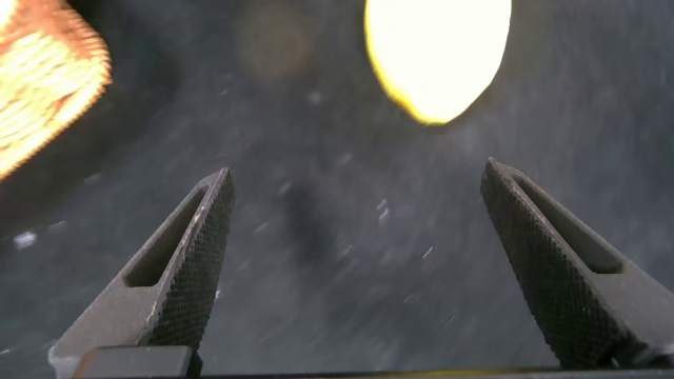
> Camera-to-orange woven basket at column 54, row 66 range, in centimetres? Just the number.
13.5
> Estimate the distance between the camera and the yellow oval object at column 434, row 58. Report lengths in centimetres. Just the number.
15.6
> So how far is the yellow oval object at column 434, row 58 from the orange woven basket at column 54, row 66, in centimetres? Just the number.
16.1
